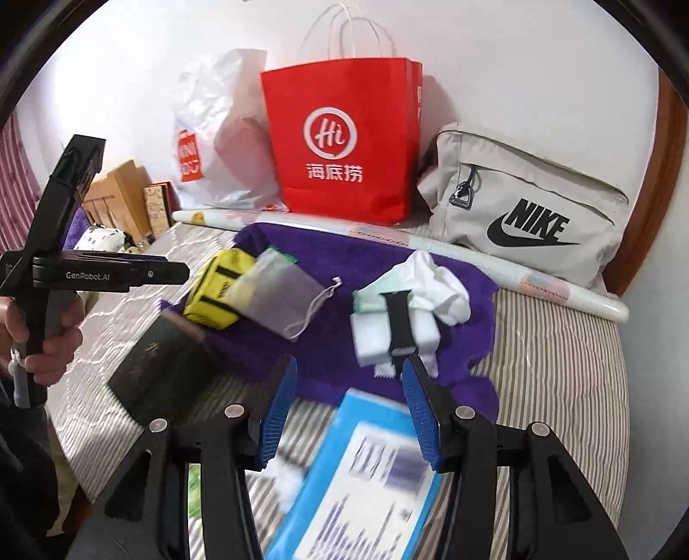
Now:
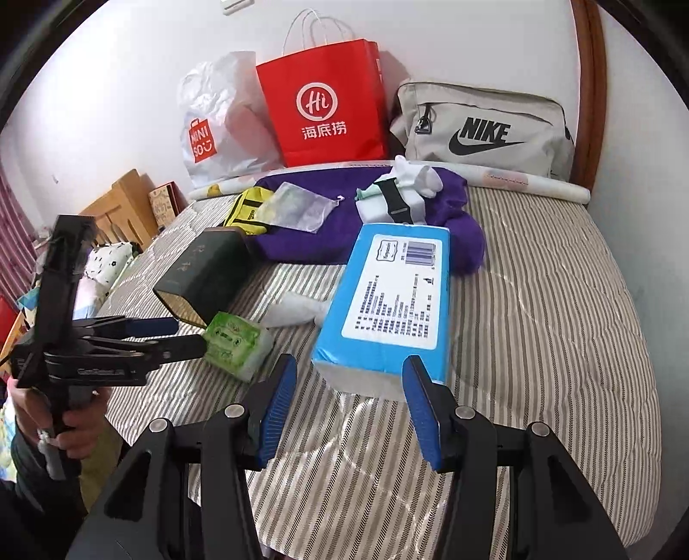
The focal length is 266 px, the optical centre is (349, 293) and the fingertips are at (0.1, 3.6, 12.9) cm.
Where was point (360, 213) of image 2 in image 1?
[354, 337]
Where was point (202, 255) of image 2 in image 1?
[154, 362]
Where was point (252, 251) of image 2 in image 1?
[213, 356]
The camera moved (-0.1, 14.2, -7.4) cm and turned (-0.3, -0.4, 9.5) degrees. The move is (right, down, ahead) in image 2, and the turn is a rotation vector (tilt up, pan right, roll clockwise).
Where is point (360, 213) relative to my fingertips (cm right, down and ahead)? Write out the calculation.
In image 1: (354, 337)
Lens distortion: small
Corrected for the turn = (354, 337) rotated by (0.3, 0.4, -9.5) degrees = (363, 334)
Shift in y = 334 - 213 = 121 px
Pixels from centre = 334 - 293 = 41 px
Depth = (focal length * move down - pixels from centre * move ahead) / shift = (266 * 14.2 - 41 * (-7.4)) / 121 = (3777.2 - (-303.4)) / 121 = 4080.6 / 121 = 33.7 cm
Right of the camera: about 1.4 cm
Down from the camera: about -10.5 cm
From the fingertips = (right, down, depth) - fingertips = (1.4, -10.5, 33.7) - (0.1, 3.6, 12.9) = (1.3, -14.1, 20.8) cm
Would closing now pinch that exact spot? no
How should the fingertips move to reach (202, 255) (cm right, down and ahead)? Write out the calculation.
In image 1: (154, 362)
Lens distortion: too large to triangulate
Depth: about 27.5 cm
Right of the camera: about -17.3 cm
Down from the camera: about -4.4 cm
From the fingertips = (right, down, depth) - fingertips = (-17.3, -4.4, 27.5) - (0.1, 3.6, 12.9) = (-17.4, -8.0, 14.6) cm
Would closing now pinch that exact spot? no
